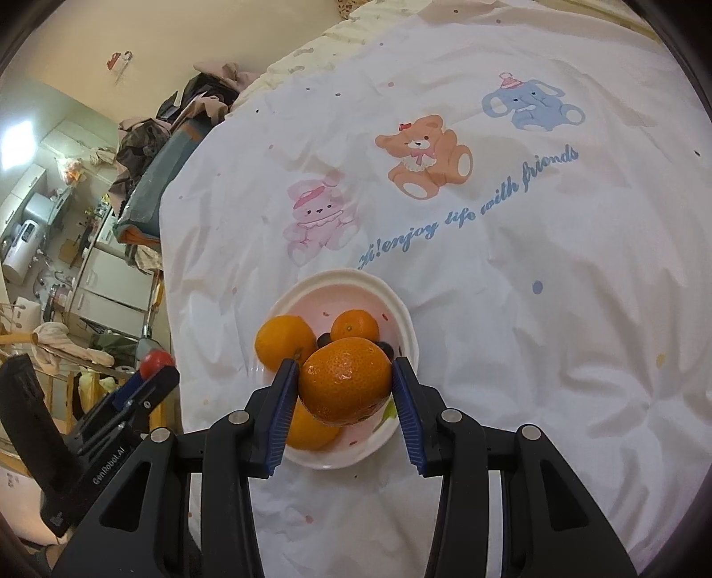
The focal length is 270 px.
[request] Report the depth value at the tomato located at 154,361. Round it.
[reply] Depth: 17 cm.
[request] Is the point at 460,323 or is the plate located at 343,280 the farther one from the camera?
[reply] Farther: the plate located at 343,280
[request] Please report the distance between the lens and the point at 196,145. Round it.
[reply] 67 cm or so.
[request] Guess how far the point at 442,182 is from the lens. Round it.
[reply] About 26 cm.
[request] Is distance camera to the point at 398,277 smaller than 50 cm?
[reply] Yes.
[request] How far off is the point at 320,341 from whoever took this picture? Round it.
[reply] It's 27 cm away.
